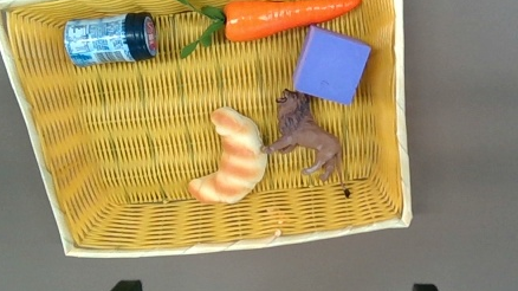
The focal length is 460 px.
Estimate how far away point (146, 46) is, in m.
0.456
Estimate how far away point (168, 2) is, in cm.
45.9
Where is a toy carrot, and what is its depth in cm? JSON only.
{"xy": [247, 19], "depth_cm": 45.6}
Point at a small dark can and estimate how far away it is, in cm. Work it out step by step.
Pixel: (122, 37)
Opposite edges: (64, 43), (156, 35)
Span in the image = √((156 - 64)² + (43 - 35)²) = 92 px
True span ≈ 8.7 cm
Distance = focal length × true span / span in the image = 460 × 8.7 / 92 = 43.5 cm
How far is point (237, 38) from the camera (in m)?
0.465
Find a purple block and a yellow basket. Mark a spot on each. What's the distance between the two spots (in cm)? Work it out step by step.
Purple block: at (329, 69), depth ≈ 45.2 cm
Yellow basket: at (122, 134), depth ≈ 52.5 cm
Gap across the image ≈ 24.4 cm
Depth gap = 52.5 - 45.2 = 7.3 cm
Total distance = √(gap across the image² + depth gap²) = √(24.4² + 7.3²) = 25.5 cm
